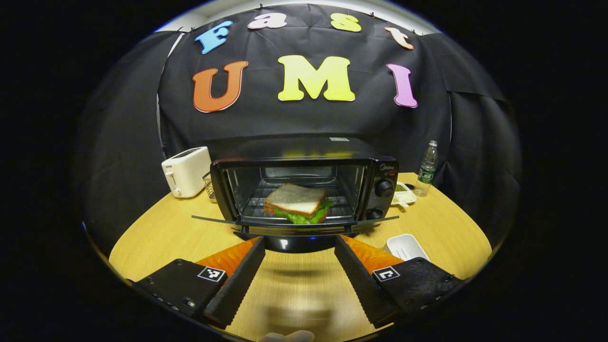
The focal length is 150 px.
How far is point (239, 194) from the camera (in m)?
0.296
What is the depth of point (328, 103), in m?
0.556
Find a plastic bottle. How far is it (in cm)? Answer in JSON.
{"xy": [429, 160], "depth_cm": 34.8}
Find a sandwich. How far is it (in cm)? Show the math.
Pixel: (298, 203)
Edges: (265, 199), (329, 209)
Size in pixels = sqrt((329 - 265)^2 + (209 - 199)^2) = 65 px
Physical size ≈ 12.7 cm
Depth = focal length * physical size / size in pixels = 150 * 12.7 / 65 = 29.3 cm
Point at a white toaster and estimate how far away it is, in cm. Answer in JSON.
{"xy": [186, 165], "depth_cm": 39.4}
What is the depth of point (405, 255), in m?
0.211
